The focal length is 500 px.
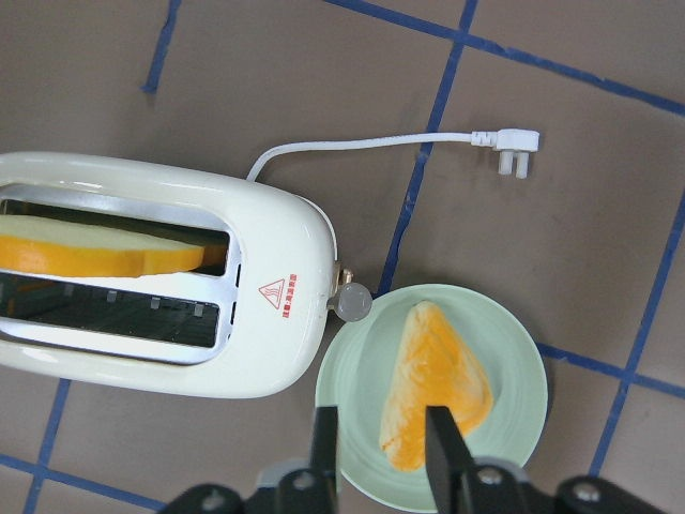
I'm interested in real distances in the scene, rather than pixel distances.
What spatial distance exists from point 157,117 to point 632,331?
457 mm

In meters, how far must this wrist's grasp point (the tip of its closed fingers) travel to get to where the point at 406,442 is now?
0.27

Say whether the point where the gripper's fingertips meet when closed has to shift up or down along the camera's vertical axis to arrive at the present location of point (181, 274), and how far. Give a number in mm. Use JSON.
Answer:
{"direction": "up", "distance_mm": 48}

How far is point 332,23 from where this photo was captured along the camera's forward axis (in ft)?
1.39

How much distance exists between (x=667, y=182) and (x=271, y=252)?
36.8cm

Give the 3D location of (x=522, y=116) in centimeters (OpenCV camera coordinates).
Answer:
(15.4, -12.2, 43.1)

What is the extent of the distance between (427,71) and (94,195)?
288 millimetres

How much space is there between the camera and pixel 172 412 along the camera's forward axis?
44.2cm

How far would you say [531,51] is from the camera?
16.86 inches

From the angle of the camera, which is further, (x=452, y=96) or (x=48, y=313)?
(x=452, y=96)

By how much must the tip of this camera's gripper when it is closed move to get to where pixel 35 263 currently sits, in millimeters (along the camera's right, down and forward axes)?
(-137, -55, 41)

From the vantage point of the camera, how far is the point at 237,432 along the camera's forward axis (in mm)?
444

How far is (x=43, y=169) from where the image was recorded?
0.27m

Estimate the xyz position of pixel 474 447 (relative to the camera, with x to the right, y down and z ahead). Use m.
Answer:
(0.115, 0.168, 0.441)

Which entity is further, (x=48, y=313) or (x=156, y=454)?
(x=156, y=454)

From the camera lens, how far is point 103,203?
277 millimetres

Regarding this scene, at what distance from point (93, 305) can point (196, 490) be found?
0.24 metres

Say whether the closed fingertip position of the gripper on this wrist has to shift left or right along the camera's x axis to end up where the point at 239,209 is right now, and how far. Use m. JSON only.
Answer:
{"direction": "left", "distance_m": 0.070}

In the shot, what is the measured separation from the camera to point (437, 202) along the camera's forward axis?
43.4 centimetres

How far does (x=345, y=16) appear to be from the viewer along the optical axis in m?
0.42

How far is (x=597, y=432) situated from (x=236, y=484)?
330mm

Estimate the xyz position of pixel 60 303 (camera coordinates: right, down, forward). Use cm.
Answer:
(-17.5, 2.9, 30.7)

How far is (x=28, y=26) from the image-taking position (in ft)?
1.38

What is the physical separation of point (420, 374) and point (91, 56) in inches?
15.06

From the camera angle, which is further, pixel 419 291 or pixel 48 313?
pixel 419 291
